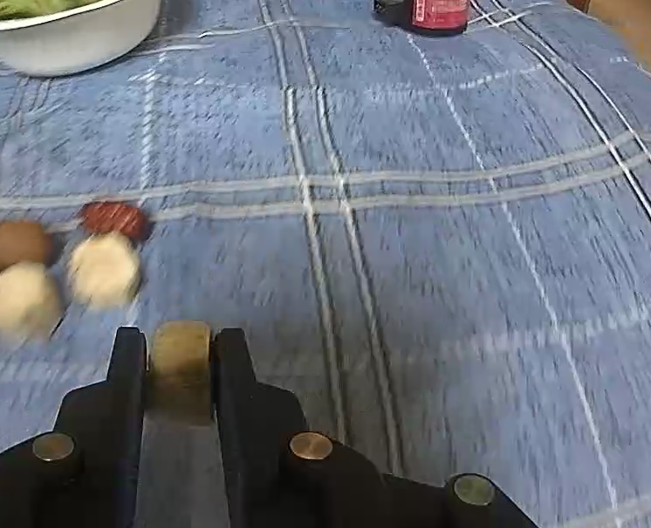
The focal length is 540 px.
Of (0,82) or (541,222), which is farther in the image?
(0,82)

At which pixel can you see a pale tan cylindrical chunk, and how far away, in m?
(181, 370), 0.106 m

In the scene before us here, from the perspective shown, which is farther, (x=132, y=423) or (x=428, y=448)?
(x=428, y=448)

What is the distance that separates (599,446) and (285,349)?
11.7cm

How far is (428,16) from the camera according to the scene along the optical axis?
31.7 centimetres

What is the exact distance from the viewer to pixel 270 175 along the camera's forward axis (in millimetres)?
233

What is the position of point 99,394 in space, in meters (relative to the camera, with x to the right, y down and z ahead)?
(-0.038, 0.023, 0.085)

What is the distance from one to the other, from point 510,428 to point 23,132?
260mm

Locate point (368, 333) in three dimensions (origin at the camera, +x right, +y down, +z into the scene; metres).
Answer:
(0.016, 0.024, 0.186)

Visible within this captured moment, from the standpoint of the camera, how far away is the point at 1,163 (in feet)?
0.730

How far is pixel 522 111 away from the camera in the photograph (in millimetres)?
268

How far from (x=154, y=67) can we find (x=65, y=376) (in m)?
0.197

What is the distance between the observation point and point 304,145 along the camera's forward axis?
247 mm

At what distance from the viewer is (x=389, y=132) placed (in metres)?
0.257

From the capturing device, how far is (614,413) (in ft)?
0.548

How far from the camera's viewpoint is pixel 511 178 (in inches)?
9.44

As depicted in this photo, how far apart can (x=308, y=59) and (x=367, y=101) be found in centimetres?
5.0
